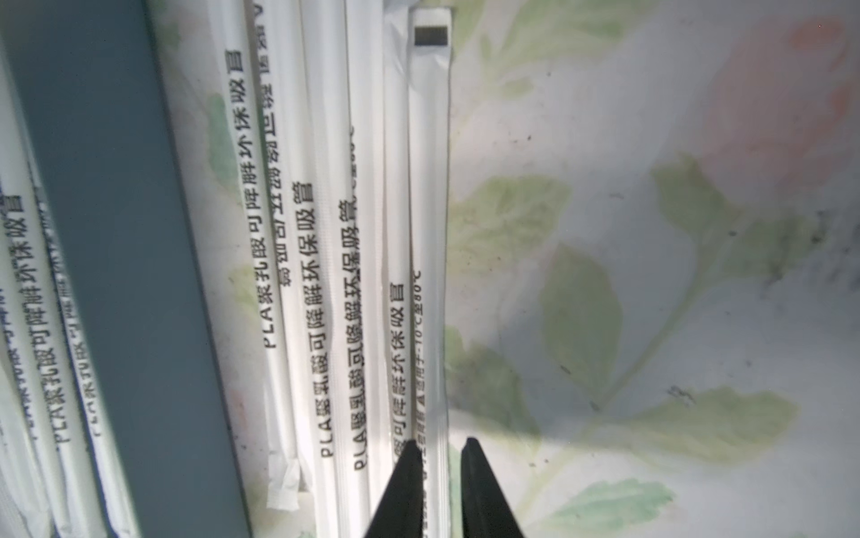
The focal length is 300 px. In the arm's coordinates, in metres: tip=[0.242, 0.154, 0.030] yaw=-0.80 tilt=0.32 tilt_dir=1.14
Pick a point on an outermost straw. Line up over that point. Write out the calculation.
Outermost straw: at (427, 186)
Where the gripper would land: (437, 416)
Gap right in the picture ≈ -0.004 m
Gap up in the picture ≈ 0.076 m
Picture right, in the arm's axes = (cos(yaw), sin(yaw)) = (cos(-0.80), sin(-0.80)) = (0.697, -0.717)
Picture up, in the arm's axes = (-sin(yaw), cos(yaw)) = (0.717, 0.697)
Move = gap right × picture right + gap up × picture up = -0.004 × (0.697, -0.717) + 0.076 × (0.717, 0.697) = (0.052, 0.056) m
Target = tip + move = (0.242, 0.154) + (0.052, 0.056) = (0.294, 0.210) m
Length of the move = √(0.052² + 0.056²) = 0.076 m
Lined up before the move (within 0.02 m)? 0.076 ≥ 0.02, so no
